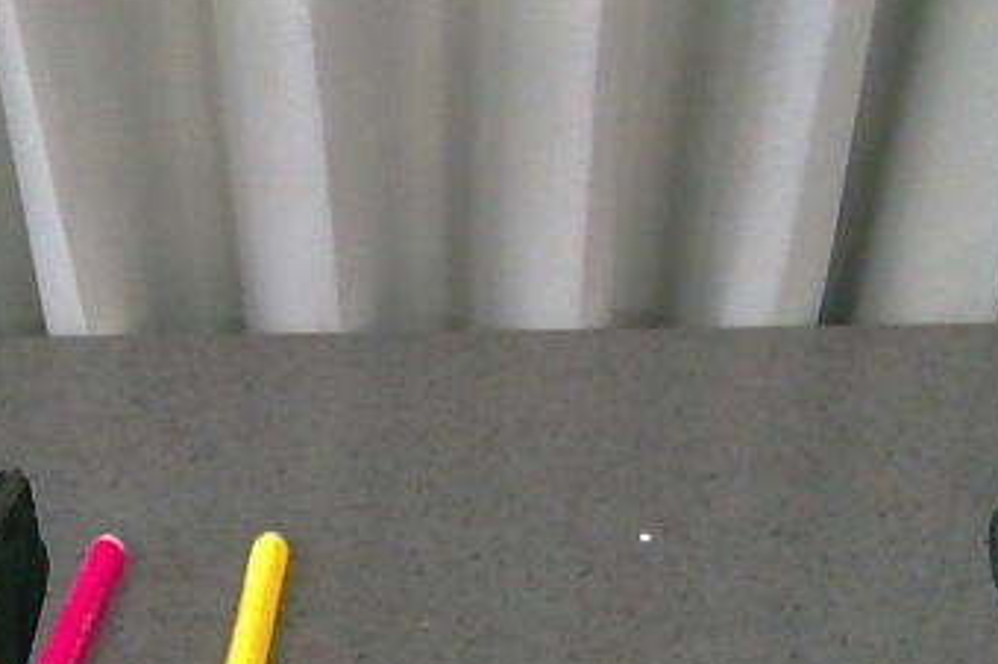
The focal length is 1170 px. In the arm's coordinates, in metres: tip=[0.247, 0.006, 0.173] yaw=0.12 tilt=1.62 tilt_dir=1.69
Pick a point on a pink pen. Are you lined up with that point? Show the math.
Pink pen: pixel (60, 659)
Spot straight below the gripper: below the image
Offset right in the image ≈ -0.149 m
Offset up in the image ≈ 0.245 m
Image right, in the arm's axes = (cos(yaw), sin(yaw)) = (cos(0.12), sin(0.12)) = (0.993, 0.120)
Image up, in the arm's axes = (-sin(yaw), cos(yaw)) = (-0.120, 0.993)
Move = offset right × image right + offset up × image up = -0.149 × (0.993, 0.120) + 0.245 × (-0.120, 0.993) = (-0.177, 0.225) m
Goal = tip + move = (0.247, 0.006) + (-0.177, 0.225) = (0.070, 0.231) m
Length of the move = √((-0.177)² + 0.225²) = 0.286 m
Lined up (within 0.02 m)? 0.286 ≥ 0.02, so no
